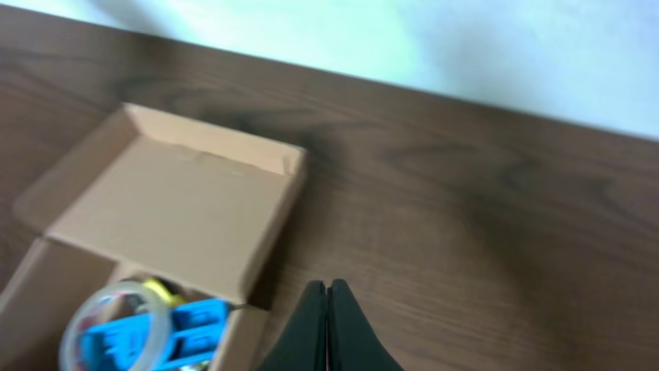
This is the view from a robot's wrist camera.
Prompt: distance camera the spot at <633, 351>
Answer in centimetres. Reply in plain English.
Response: The camera sees the spot at <633, 351> at a depth of 30.5 cm.

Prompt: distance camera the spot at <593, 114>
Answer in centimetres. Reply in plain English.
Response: The camera sees the spot at <593, 114> at a depth of 38.4 cm.

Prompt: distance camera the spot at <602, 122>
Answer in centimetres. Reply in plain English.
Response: The camera sees the spot at <602, 122> at a depth of 38.8 cm.

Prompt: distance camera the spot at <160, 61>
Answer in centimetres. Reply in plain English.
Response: The camera sees the spot at <160, 61> at a depth of 48.9 cm.

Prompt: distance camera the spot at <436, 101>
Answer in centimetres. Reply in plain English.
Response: The camera sees the spot at <436, 101> at a depth of 42.5 cm.

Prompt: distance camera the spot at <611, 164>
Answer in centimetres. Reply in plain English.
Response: The camera sees the spot at <611, 164> at a depth of 37.4 cm.

